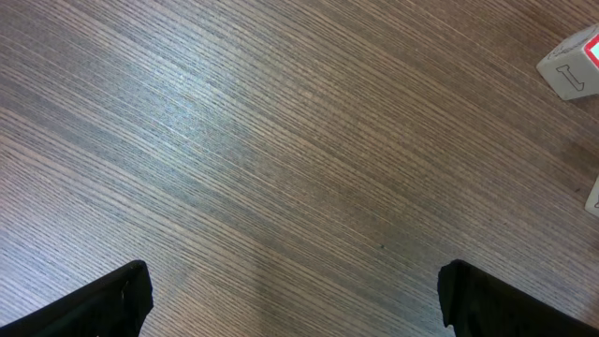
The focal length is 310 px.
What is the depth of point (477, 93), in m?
0.196
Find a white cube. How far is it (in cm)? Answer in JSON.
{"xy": [571, 65], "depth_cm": 17.3}
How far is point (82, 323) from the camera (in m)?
0.066
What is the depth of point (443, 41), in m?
0.195
